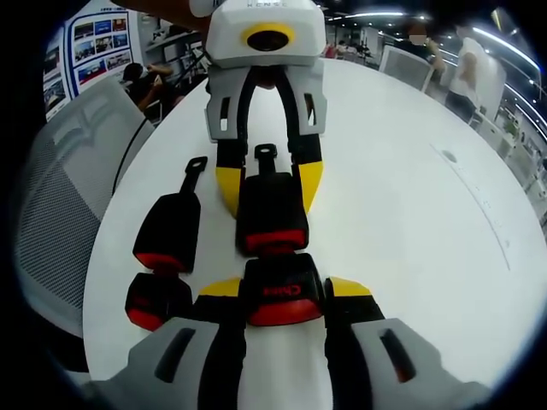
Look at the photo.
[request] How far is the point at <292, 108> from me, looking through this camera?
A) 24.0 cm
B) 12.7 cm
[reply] B)
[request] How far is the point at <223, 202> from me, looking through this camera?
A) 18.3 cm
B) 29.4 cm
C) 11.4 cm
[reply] A)
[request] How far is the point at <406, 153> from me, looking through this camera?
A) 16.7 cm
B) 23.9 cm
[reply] B)
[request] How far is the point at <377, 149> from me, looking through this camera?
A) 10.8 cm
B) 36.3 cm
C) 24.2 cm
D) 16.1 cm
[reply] C)
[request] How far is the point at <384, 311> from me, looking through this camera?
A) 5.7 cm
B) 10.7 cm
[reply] B)
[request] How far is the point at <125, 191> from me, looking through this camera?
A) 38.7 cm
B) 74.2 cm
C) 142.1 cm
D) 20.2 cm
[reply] D)
